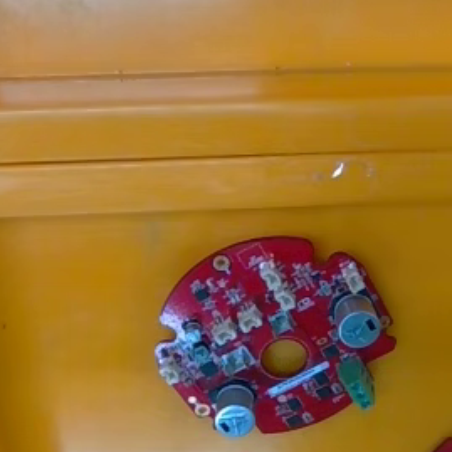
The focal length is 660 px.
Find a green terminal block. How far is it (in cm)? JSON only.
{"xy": [355, 378], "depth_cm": 27.0}
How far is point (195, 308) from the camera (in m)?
0.259
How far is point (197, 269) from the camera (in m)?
0.255
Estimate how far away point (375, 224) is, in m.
0.259
